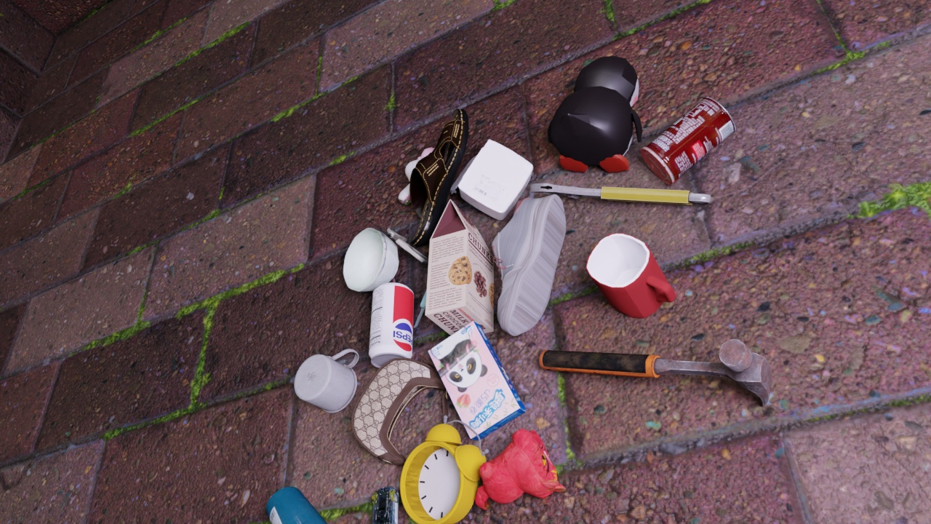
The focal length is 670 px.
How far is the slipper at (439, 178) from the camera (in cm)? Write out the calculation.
Edges: (457, 109), (410, 244)
True size parallel to the image plane ≈ 25.6 cm
Size in pixels = √((457 - 410)² + (244 - 109)²) = 143 px
Depth = focal length × true size / size in pixels = 670 × 25.6 / 143 = 119.9 cm
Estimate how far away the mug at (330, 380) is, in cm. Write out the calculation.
Edges: (293, 381), (357, 381)
True size parallel to the image plane ≈ 10.8 cm
Size in pixels = 357 - 293 = 64 px
Depth = focal length × true size / size in pixels = 670 × 10.8 / 64 = 113.1 cm
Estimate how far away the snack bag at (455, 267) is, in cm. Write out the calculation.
Edges: (451, 200), (450, 334)
True size parallel to the image plane ≈ 21.7 cm
Size in pixels = √((451 - 450)² + (334 - 200)²) = 134 px
Depth = focal length × true size / size in pixels = 670 × 21.7 / 134 = 108.5 cm
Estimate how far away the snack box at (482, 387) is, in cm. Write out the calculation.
Edges: (450, 335), (500, 427)
True size parallel to the image plane ≈ 15.5 cm
Size in pixels = √((500 - 450)² + (427 - 335)²) = 105 px
Depth = focal length × true size / size in pixels = 670 × 15.5 / 105 = 98.9 cm
